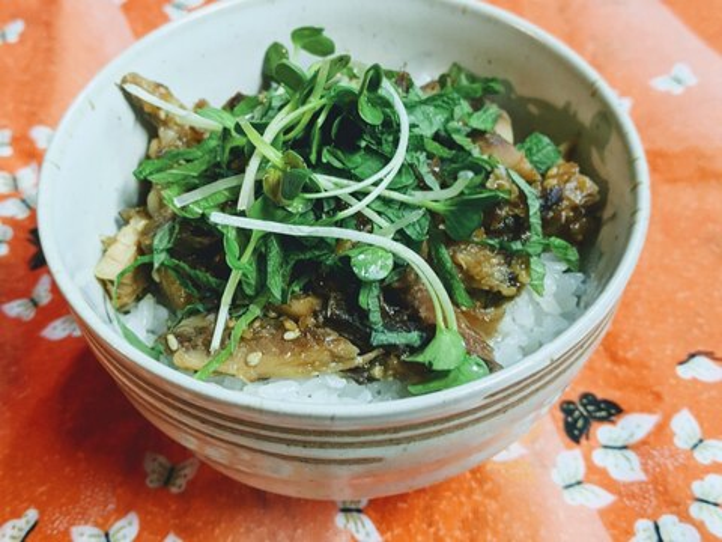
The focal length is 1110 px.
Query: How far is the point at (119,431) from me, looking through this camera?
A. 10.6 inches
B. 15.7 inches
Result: A
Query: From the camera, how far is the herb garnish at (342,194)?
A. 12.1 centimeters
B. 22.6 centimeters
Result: B
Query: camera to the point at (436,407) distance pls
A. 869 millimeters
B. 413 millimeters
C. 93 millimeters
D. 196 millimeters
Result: D
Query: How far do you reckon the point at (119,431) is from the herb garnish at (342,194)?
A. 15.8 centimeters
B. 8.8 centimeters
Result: B
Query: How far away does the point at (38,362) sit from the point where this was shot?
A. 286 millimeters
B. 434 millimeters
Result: A
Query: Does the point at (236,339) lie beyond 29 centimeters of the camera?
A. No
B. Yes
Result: A
